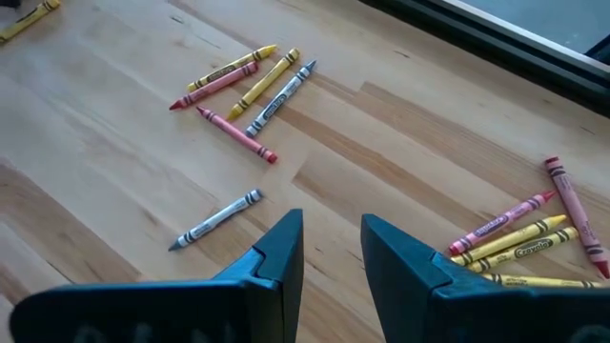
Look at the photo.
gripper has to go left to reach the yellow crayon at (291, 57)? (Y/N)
Y
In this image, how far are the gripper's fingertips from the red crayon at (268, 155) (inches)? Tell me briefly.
It measures 6.6 in.
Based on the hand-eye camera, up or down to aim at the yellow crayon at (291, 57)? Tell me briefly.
It's up.
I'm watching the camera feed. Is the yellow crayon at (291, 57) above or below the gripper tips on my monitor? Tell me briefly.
In the picture, the yellow crayon at (291, 57) is above the gripper tips.
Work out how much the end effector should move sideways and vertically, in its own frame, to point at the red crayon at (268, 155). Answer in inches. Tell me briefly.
Go 1.9 in left and 1.0 in down.
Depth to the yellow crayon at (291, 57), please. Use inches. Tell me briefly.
It's roughly 11.3 in from the lens.
